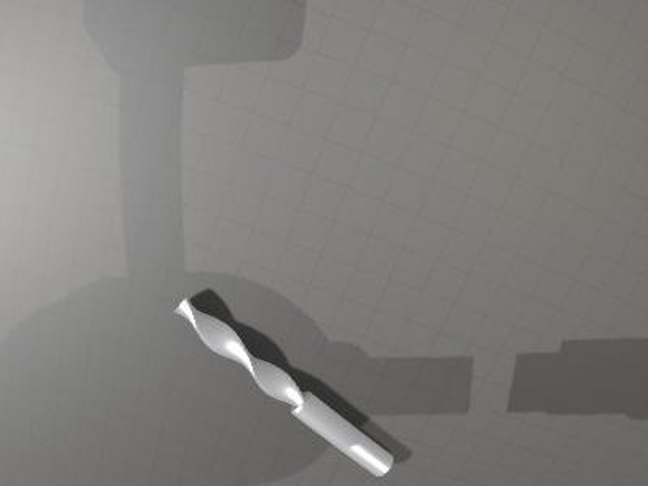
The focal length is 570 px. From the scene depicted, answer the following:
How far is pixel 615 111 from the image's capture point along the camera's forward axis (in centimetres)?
12.6

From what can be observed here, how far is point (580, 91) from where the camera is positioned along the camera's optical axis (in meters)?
0.126

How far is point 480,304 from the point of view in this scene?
14.6 centimetres

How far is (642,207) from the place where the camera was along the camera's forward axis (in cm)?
13.3

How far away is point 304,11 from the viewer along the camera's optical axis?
0.413 feet

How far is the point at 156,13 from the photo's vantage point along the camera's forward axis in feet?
0.420

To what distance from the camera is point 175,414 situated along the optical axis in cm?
16.6

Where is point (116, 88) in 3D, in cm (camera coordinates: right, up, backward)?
(-5.3, 4.0, -13.5)

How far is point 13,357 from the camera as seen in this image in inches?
6.48

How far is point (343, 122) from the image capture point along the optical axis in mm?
134
